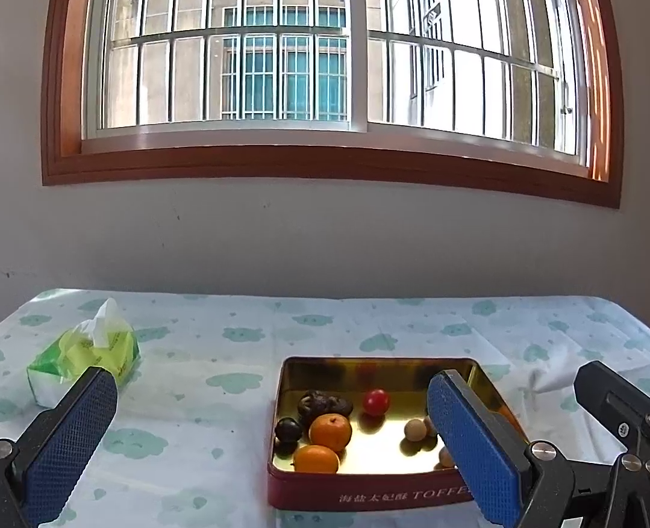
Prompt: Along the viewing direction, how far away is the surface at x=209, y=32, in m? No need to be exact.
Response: about 0.83 metres

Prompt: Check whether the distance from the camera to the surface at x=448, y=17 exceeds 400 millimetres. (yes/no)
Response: yes

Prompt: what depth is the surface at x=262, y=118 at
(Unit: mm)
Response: about 875 millimetres

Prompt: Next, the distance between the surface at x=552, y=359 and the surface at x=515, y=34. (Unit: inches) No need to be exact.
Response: about 38 inches

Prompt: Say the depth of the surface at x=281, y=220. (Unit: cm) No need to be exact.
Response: about 77 centimetres

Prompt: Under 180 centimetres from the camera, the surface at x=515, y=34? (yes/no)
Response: yes

